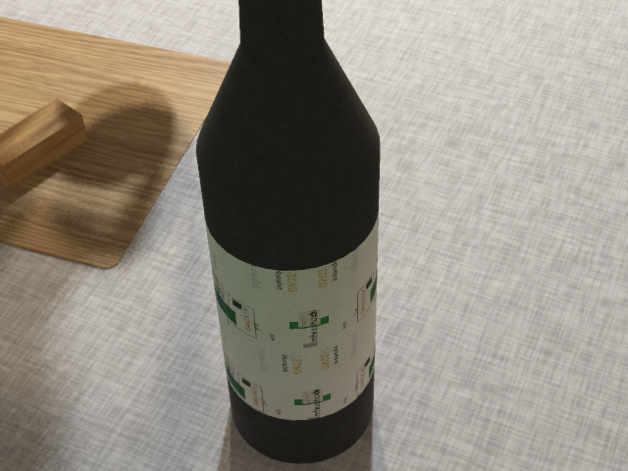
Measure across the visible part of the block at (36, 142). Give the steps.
Physical size ≈ 3.3 cm
Endpoints: (22, 120), (50, 163)
Size in the image = √((50 - 22)² + (163 - 120)²) = 51 px
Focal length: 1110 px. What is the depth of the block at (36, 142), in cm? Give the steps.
Depth = focal length × physical size / size in the image = 1110 × 3.3 / 51 = 71.8 cm
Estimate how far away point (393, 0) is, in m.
0.841
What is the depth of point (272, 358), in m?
0.506
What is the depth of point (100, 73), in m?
0.788
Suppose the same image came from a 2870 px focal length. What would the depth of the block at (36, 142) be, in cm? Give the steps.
Depth = focal length × physical size / size in the image = 2870 × 3.3 / 51 = 185.7 cm
